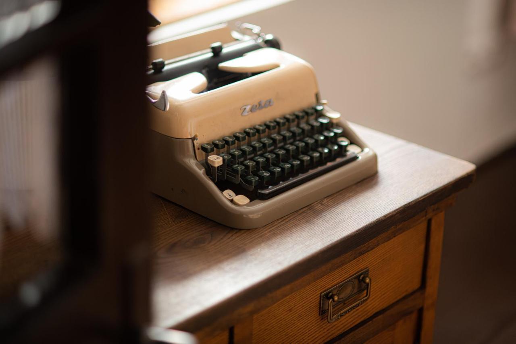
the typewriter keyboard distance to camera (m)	1.3
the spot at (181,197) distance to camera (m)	1.3
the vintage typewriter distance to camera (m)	1.3
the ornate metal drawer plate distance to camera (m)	1.3
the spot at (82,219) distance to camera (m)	0.8
